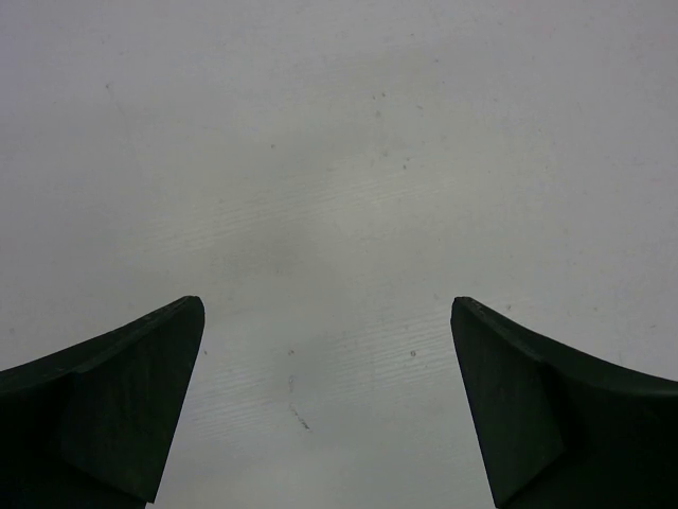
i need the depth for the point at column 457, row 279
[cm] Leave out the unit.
32.1
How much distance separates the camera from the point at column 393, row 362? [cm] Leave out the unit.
31.4
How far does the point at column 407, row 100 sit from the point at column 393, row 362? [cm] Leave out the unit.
20.1
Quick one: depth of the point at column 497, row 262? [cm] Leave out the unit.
32.5
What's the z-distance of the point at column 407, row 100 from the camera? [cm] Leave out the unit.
31.9
